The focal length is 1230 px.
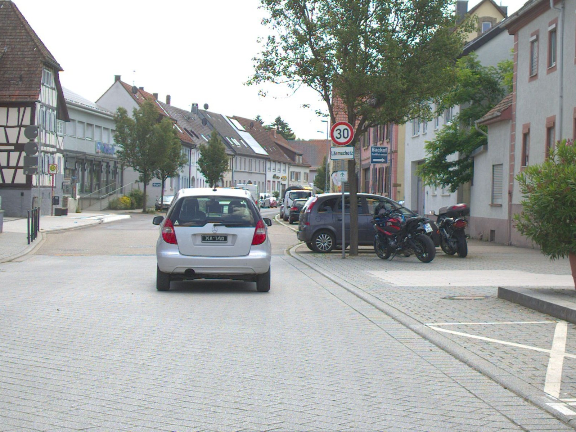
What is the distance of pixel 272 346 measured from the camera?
12.0 metres

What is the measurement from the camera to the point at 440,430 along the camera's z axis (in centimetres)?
790

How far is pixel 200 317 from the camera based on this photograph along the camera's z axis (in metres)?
14.7

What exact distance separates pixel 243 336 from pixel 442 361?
98.3 inches

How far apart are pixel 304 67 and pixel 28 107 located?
42.0m

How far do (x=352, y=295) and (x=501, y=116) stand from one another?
2447 centimetres

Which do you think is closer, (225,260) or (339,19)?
(225,260)

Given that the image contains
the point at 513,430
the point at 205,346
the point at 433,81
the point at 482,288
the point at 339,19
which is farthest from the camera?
the point at 339,19

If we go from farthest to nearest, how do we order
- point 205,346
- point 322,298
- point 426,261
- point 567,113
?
point 567,113 > point 426,261 > point 322,298 > point 205,346

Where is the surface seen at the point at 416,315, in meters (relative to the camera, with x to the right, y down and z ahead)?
(1.55, 1.20, 14.94)

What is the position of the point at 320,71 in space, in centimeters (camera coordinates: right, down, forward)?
(80, -352, 3025)

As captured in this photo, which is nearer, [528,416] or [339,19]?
[528,416]

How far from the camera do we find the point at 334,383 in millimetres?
9791

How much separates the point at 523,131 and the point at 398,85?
12492 millimetres

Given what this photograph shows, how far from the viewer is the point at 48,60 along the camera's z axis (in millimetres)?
70596

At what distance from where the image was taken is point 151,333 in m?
12.9

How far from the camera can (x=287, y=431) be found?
7.80 m

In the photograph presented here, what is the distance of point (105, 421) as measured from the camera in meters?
8.15

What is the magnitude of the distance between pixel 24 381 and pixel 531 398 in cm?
392

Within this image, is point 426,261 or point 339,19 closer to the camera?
point 426,261

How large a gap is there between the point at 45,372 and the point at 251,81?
2104 cm

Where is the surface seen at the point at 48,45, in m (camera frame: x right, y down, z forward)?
(-13.82, -9.79, 71.19)

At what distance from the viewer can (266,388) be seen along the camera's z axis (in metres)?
9.50
